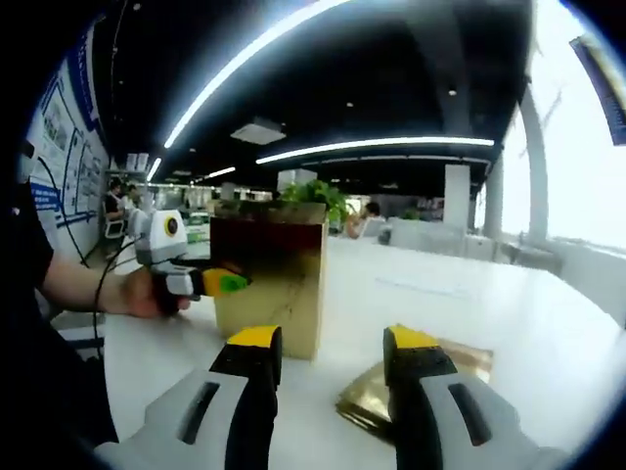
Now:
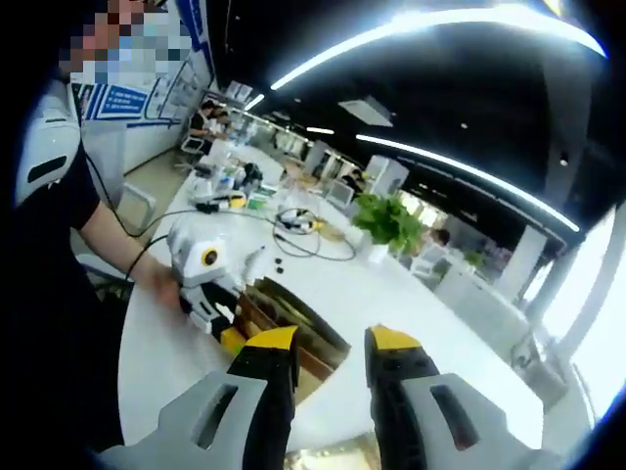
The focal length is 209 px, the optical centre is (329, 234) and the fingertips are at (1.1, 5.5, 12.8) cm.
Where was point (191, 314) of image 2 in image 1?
[167, 279]
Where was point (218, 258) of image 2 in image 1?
[178, 229]
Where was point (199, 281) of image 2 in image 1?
[166, 255]
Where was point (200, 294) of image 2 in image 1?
[170, 265]
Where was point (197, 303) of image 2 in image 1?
[170, 269]
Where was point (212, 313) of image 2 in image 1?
[187, 269]
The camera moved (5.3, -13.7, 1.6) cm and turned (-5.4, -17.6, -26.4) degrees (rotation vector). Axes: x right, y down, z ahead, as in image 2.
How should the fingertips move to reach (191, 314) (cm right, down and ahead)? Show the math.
Match in image 1: (167, 279)
Lens distortion: too large to triangulate
Depth by eye ≈ 20.5 cm
Right of the camera ≈ -17.5 cm
Down from the camera ≈ 10.1 cm
Offset = (right, down, depth) - fingertips = (-17.5, 10.1, 20.5) - (1.1, 5.5, 12.8) = (-18.6, 4.6, 7.7) cm
Between the fingers? no
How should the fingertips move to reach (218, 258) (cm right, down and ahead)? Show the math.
Match in image 1: (178, 229)
Lens distortion: too large to triangulate
Depth by eye ≈ 25.5 cm
Right of the camera ≈ -15.2 cm
Down from the camera ≈ 3.3 cm
Offset = (right, down, depth) - fingertips = (-15.2, 3.3, 25.5) - (1.1, 5.5, 12.8) = (-16.3, -2.2, 12.7) cm
Between the fingers? no
